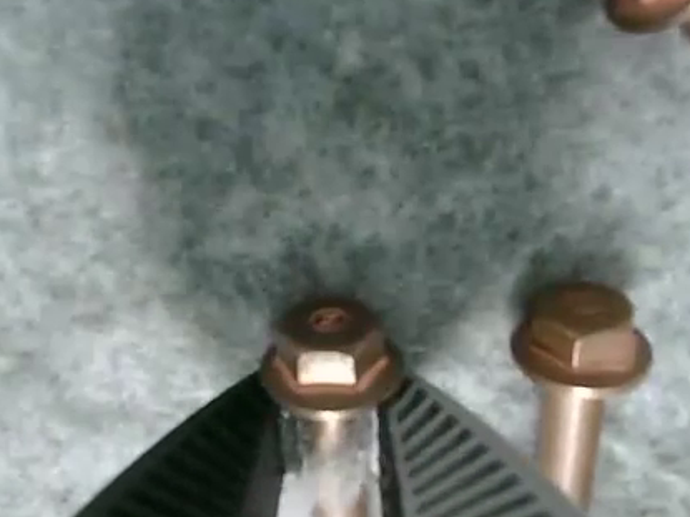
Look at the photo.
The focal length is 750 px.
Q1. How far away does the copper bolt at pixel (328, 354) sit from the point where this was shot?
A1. Approximately 10.3 cm.

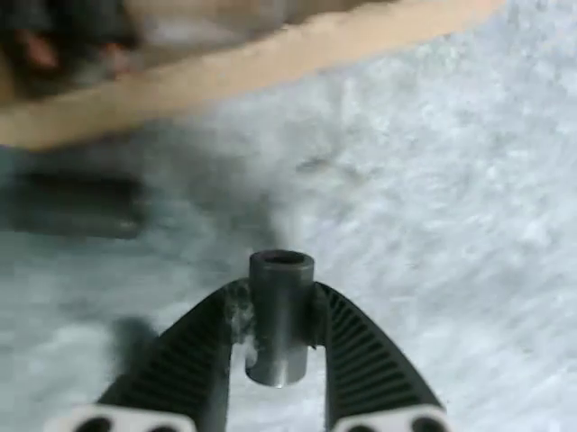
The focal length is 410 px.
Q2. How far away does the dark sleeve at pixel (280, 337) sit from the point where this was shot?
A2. Approximately 11.2 cm.

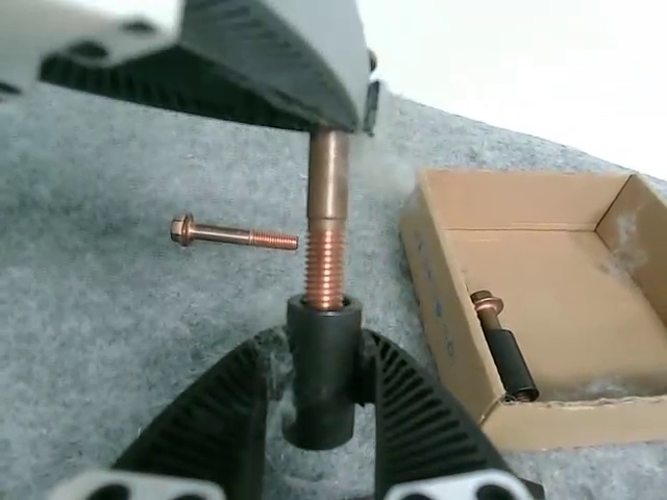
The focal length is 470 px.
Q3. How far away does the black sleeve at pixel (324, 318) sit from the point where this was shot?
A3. Approximately 10.7 cm.

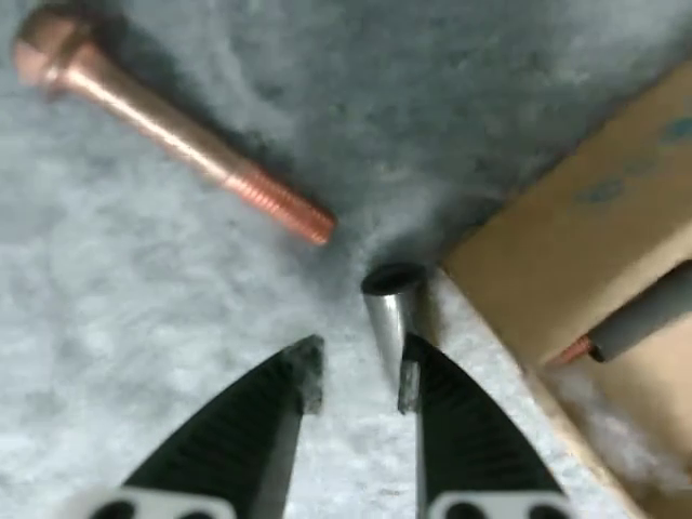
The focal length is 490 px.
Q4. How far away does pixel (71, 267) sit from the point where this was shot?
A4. Approximately 11.8 cm.

